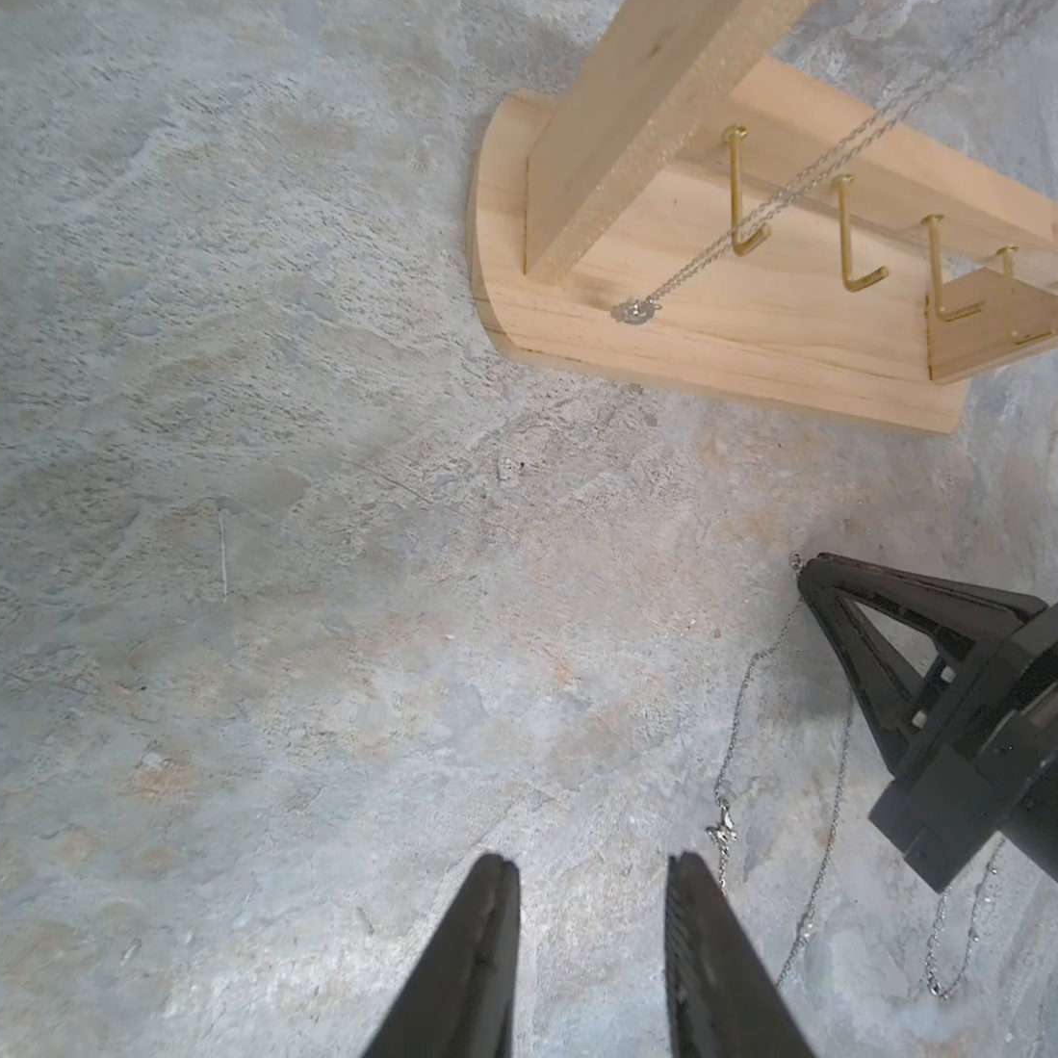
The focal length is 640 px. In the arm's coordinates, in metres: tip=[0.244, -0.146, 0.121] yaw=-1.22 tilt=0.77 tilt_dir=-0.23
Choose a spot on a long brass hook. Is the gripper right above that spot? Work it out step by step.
Long brass hook: at (1007, 253)
Where the gripper would land: (419, 746)
Gap right in the picture ≈ 0.167 m
Gap up in the picture ≈ 0.146 m
Picture right, in the arm's axes = (cos(yaw), sin(yaw)) = (cos(-1.22), sin(-1.22)) = (0.344, -0.939)
Picture up, in the arm's axes = (-sin(yaw), cos(yaw)) = (0.939, 0.344)
Move = gap right · picture right + gap up · picture up = 0.167 · (0.344, -0.939) + 0.146 · (0.939, 0.344) = (0.195, -0.107) m
Target = tip + move = (0.244, -0.146) + (0.195, -0.107) = (0.439, -0.253) m
Distance to move = √(0.195² + (-0.107)²) = 0.222 m
Lined up (within 0.02 m)? 0.222 ≥ 0.02, so no
